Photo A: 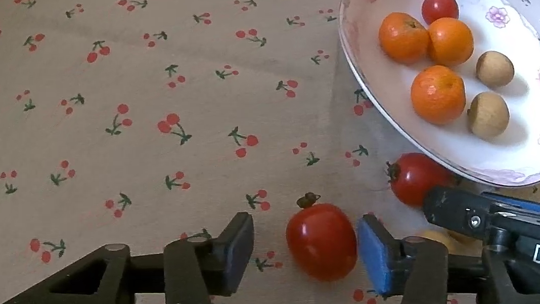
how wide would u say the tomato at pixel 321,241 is Around 1.3 inches across.
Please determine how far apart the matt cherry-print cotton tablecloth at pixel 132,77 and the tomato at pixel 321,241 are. Somewhere around 5.2 inches.
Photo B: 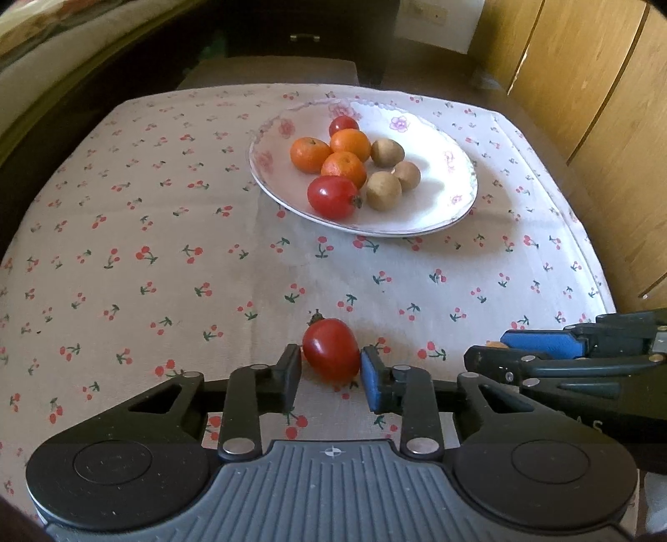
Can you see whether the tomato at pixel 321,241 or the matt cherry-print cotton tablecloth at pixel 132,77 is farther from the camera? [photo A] The matt cherry-print cotton tablecloth is the farther one.
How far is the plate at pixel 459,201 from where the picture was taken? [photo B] 8.6 inches, roughly.
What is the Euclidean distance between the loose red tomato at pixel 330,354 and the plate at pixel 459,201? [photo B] That's roughly 6.1 inches.
